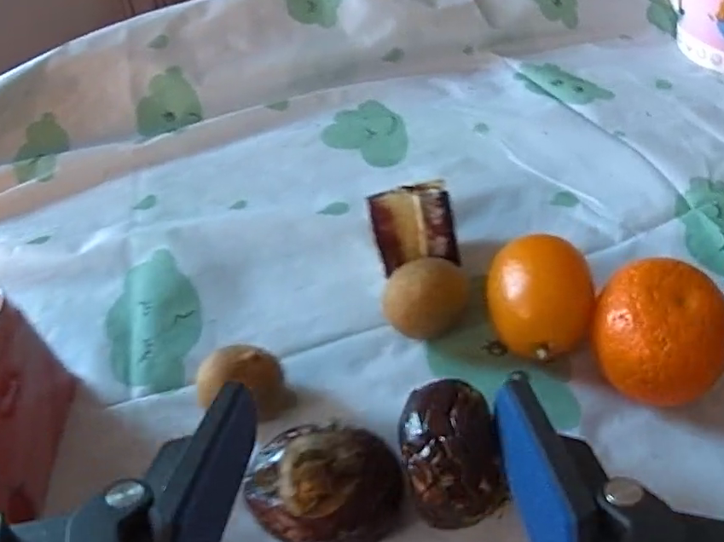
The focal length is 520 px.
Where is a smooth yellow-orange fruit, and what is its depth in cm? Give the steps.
Location: (541, 295)
Edge pixels: (525, 236), (555, 356)
Size in the image = sqrt((555 - 525)^2 + (356 - 236)^2) = 124 px
True size ≈ 3.8 cm
Depth = focal length * true size / size in the image = 520 * 3.8 / 124 = 15.9 cm
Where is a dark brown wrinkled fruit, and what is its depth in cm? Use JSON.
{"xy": [324, 491], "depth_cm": 11.4}
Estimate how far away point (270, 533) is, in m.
0.118
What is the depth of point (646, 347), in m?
0.126
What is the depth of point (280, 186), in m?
0.246
